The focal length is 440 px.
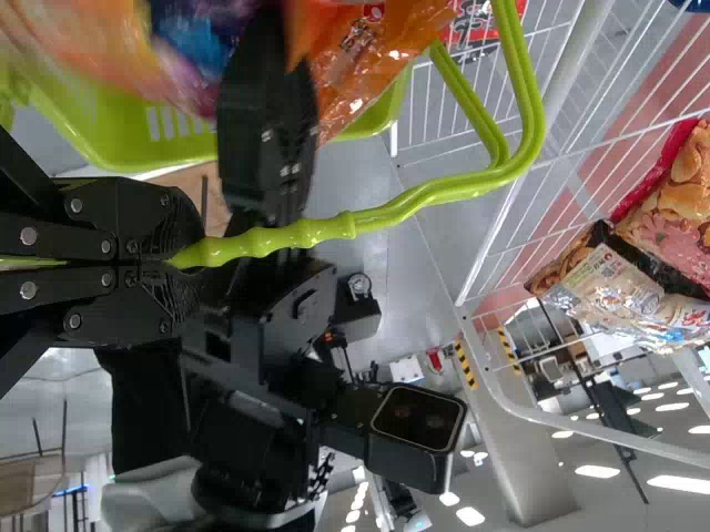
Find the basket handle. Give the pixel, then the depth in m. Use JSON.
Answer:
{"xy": [415, 200], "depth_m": 0.193}

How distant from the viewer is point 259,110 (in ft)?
0.47

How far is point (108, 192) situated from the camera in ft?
0.43
